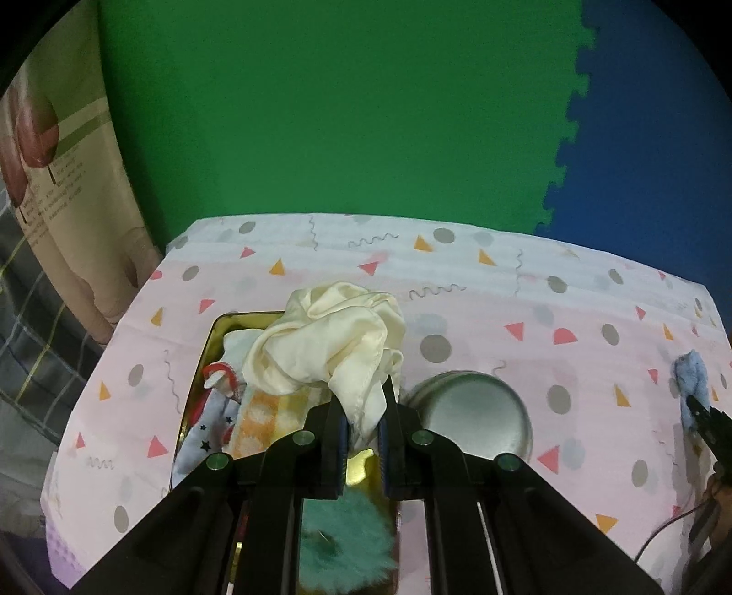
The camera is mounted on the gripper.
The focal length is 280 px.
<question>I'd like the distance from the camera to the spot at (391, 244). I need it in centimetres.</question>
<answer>36.9</answer>
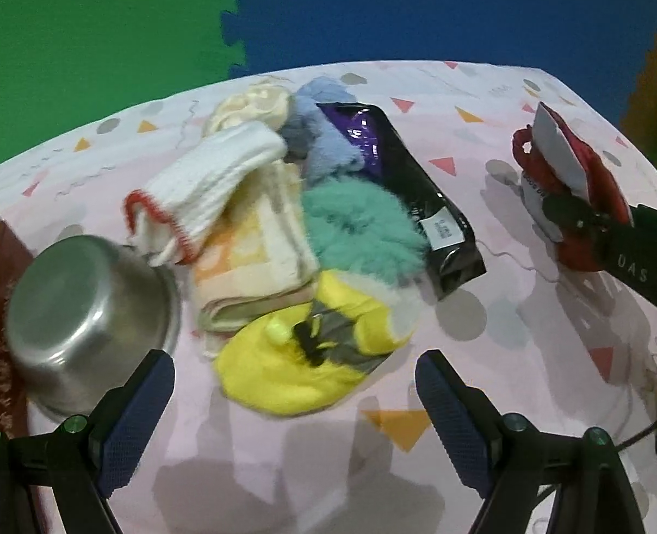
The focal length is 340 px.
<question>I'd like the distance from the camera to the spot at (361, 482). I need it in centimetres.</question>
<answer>12.8</answer>
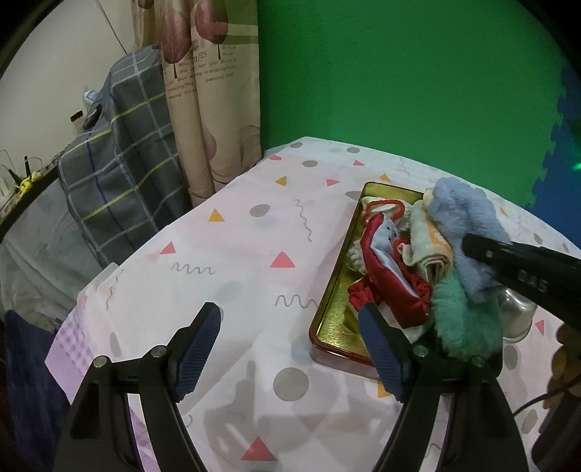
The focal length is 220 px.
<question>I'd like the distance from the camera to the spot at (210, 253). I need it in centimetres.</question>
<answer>28.0</answer>
